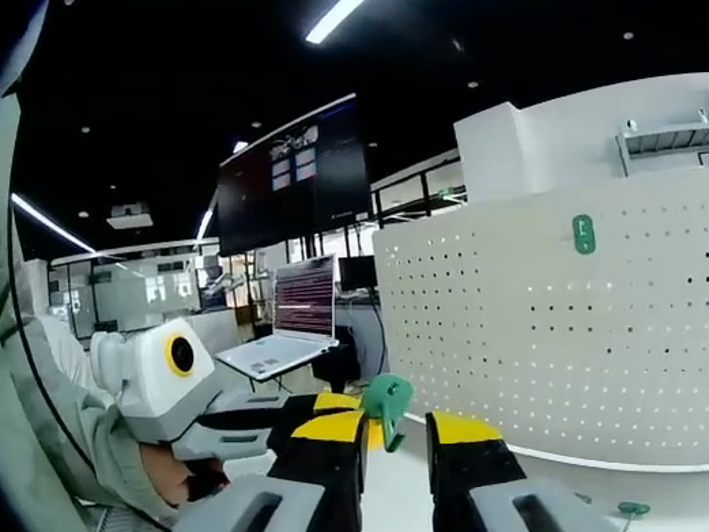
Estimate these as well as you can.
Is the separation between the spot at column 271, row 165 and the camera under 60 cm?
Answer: no
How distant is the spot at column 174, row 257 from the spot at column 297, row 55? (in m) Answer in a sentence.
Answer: The spot at column 297, row 55 and the spot at column 174, row 257 are 4.619 m apart.
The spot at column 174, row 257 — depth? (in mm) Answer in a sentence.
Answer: Looking through the camera, the spot at column 174, row 257 is about 4955 mm away.
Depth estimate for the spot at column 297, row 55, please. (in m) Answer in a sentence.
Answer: From where the picture was taken, the spot at column 297, row 55 is about 1.864 m away.
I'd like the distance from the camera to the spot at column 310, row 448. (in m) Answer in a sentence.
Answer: The spot at column 310, row 448 appears at a camera distance of 0.073 m.
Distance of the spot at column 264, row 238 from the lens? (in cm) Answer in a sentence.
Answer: Relative to the camera, the spot at column 264, row 238 sits at a depth of 84.2 cm.
